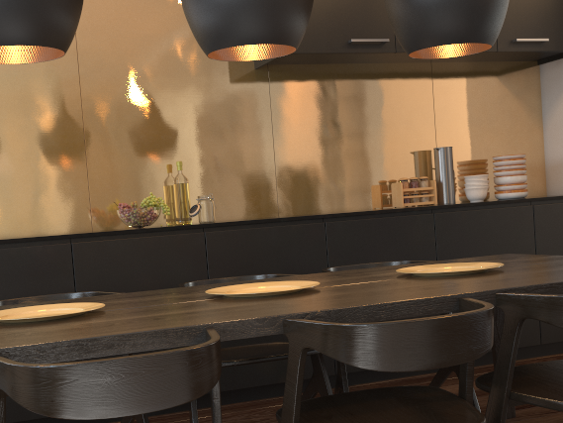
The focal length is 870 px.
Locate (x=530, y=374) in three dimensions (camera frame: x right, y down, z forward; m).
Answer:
(0.71, 0.47, 2.49)

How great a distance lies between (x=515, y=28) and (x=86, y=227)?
267 centimetres

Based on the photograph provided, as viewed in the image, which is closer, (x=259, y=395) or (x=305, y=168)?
(x=259, y=395)

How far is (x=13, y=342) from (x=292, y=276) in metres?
1.44

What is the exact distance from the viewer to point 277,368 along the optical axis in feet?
14.1

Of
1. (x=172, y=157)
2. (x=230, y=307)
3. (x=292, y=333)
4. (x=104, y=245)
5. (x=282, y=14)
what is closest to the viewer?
(x=292, y=333)

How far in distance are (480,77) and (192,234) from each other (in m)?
2.39

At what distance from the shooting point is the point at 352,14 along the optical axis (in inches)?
186

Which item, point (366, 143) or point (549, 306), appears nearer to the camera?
point (549, 306)

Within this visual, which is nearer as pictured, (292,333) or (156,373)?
(156,373)

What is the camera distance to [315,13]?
4.65 m

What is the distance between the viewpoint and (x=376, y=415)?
7.13 feet

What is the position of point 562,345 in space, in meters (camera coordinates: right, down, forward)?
(1.59, 0.76, 4.95)

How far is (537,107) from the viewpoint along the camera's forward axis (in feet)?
18.8

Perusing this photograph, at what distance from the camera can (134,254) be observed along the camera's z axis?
4047 mm

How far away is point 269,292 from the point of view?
2.53m

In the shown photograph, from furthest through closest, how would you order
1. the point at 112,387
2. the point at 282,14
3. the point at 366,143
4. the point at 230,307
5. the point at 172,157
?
1. the point at 366,143
2. the point at 172,157
3. the point at 282,14
4. the point at 230,307
5. the point at 112,387

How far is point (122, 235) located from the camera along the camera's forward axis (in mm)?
4049

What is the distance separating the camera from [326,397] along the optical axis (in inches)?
92.8

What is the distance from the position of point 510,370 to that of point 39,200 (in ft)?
9.82

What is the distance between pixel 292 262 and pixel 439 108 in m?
1.71

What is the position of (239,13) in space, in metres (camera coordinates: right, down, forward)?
(-0.12, -0.56, 2.52)

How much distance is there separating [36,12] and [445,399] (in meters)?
1.47
